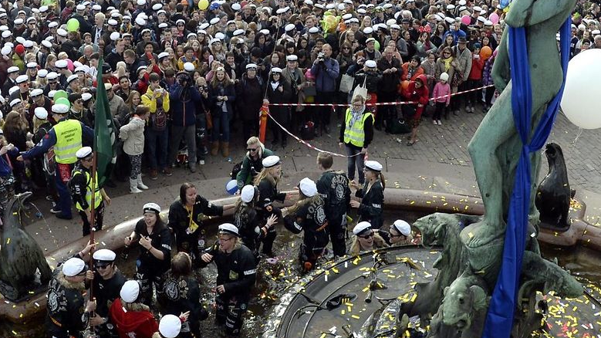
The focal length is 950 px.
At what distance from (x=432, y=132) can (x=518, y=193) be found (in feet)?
35.2

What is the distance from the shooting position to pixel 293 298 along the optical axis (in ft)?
32.1

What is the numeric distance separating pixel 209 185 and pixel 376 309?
575 centimetres

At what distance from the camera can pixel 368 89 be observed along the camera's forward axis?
1750cm

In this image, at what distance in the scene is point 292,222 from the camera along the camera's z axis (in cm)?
1221

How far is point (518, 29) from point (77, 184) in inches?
292

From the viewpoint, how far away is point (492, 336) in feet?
27.6

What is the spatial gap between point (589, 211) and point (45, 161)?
8.11m

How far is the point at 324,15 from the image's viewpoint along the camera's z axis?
73.5ft

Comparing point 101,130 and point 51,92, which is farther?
point 51,92

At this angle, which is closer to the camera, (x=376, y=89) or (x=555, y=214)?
(x=555, y=214)

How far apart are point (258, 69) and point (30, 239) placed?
26.6 ft

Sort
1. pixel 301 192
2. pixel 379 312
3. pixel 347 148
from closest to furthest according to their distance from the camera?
pixel 379 312, pixel 301 192, pixel 347 148

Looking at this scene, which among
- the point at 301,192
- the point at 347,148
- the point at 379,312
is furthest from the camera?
the point at 347,148

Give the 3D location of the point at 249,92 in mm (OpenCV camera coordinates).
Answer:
(-915, -1351, 16973)

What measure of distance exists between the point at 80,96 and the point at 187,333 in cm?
609

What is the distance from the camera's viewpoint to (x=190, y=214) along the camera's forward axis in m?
12.1

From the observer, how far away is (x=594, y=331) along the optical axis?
31.5 ft

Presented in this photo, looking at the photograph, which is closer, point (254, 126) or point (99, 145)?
point (99, 145)

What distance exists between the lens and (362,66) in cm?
1824

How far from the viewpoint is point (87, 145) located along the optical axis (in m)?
14.2

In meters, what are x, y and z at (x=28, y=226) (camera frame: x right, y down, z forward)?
(-4.09, 0.86, 13.90)

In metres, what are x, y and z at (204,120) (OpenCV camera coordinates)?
(-1.69, -0.85, 16.70)
